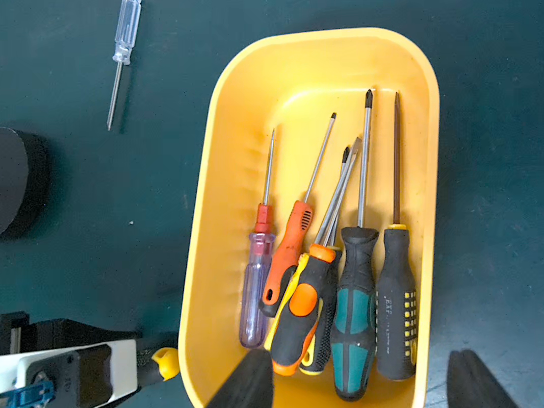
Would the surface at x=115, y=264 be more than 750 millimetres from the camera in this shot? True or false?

False.

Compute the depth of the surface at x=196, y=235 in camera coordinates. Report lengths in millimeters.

Around 269 millimetres.

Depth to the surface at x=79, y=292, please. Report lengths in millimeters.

Maybe 411 millimetres.

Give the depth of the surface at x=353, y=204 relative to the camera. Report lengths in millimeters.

Close to 274 millimetres.

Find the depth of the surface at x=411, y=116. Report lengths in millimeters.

The surface at x=411, y=116 sits about 257 millimetres away.

